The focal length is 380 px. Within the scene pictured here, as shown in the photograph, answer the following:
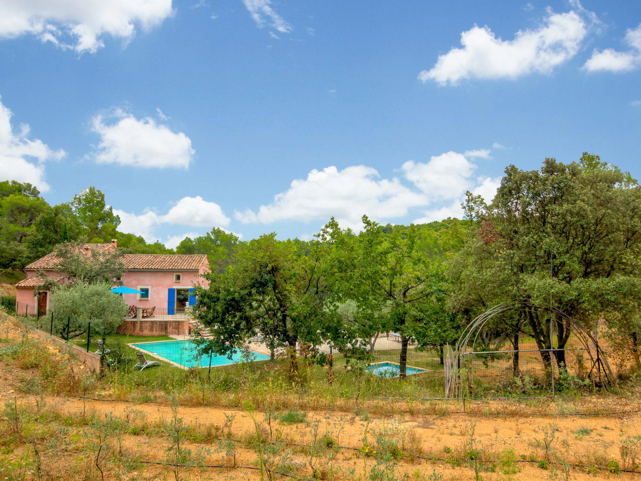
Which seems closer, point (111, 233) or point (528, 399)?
point (528, 399)

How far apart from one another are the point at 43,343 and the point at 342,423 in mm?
10543

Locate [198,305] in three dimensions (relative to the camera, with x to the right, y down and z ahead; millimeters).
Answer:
(-4132, 2212, 13000)

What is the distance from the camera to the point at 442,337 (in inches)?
505

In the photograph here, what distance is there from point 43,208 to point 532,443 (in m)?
55.6

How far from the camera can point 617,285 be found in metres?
9.74

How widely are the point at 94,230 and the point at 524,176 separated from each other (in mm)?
52024

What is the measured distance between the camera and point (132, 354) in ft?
52.7

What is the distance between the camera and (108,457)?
5027 mm

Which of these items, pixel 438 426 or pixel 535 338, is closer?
pixel 438 426

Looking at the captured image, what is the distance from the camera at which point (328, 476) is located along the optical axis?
4.70 meters

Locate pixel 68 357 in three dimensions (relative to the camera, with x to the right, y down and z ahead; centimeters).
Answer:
(-673, 313, 1026)

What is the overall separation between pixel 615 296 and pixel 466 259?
4.57 m

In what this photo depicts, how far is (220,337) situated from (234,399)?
4765mm

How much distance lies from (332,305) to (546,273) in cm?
673

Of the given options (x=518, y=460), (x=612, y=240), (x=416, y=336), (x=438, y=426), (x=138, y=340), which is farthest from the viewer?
(x=138, y=340)

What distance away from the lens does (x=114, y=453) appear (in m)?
5.00

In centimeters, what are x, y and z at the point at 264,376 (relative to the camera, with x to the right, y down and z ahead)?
(-178, 432, 1217)

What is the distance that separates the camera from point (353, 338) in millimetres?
13164

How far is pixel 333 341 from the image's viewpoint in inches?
512

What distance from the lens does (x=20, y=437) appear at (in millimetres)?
5609

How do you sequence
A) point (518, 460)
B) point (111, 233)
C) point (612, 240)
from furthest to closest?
point (111, 233) > point (612, 240) > point (518, 460)

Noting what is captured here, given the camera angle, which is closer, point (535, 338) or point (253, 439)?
point (253, 439)
